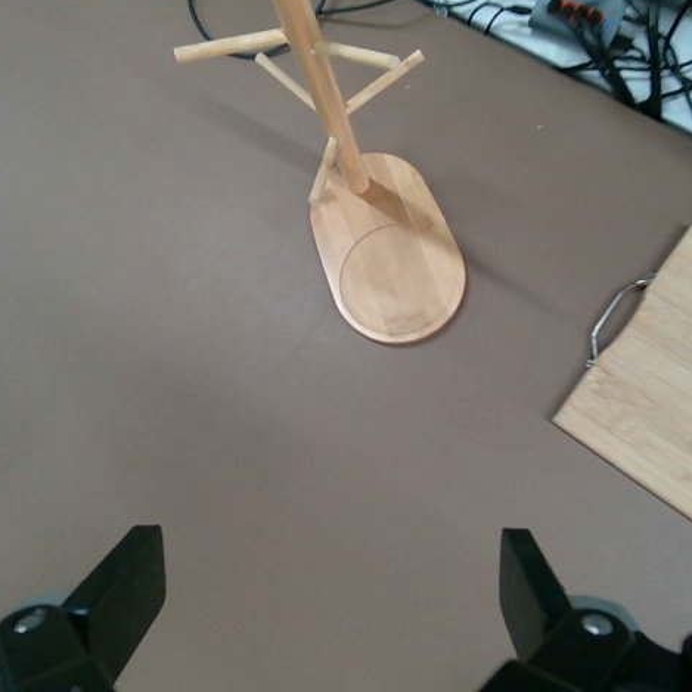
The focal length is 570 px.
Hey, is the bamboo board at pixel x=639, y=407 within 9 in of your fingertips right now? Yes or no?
No.
